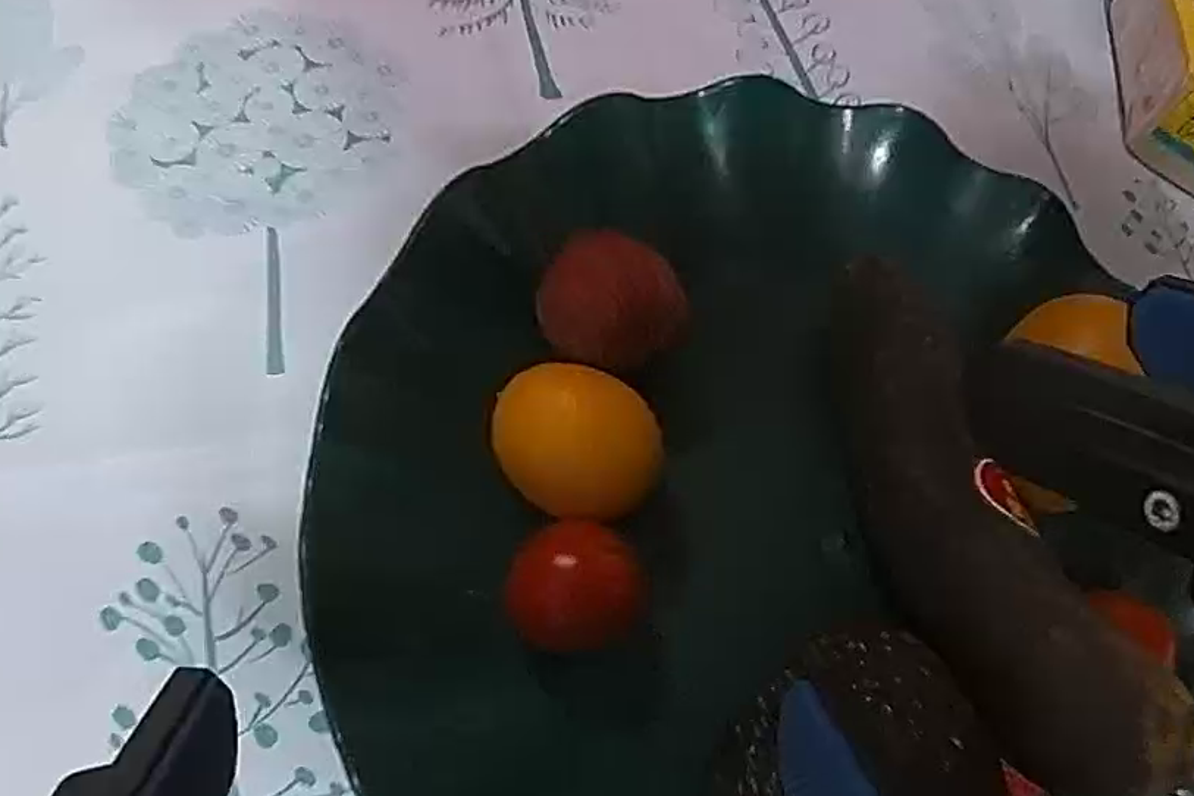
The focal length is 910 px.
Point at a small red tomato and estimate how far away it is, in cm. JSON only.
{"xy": [572, 594], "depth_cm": 17.3}
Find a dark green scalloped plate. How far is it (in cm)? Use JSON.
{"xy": [530, 786], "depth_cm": 17.4}
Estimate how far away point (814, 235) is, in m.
0.227
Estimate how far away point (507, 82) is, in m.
0.251
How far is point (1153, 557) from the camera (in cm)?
19.7
